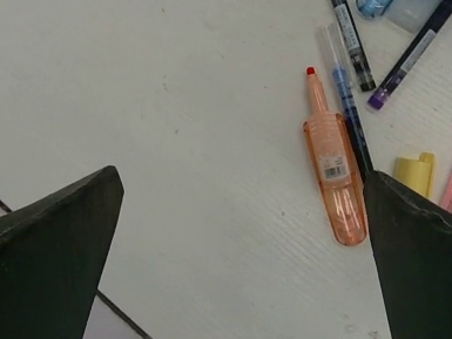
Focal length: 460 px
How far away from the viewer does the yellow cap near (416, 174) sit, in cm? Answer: It's roughly 27.3 cm from the lens.
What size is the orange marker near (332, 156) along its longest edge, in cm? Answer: It's 11.7 cm long.
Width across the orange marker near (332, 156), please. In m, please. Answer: Around 0.025 m across.
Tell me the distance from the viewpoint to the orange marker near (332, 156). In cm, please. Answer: I'd estimate 29.0 cm.
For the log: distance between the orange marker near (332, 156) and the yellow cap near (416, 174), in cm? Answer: Looks like 5.1 cm.
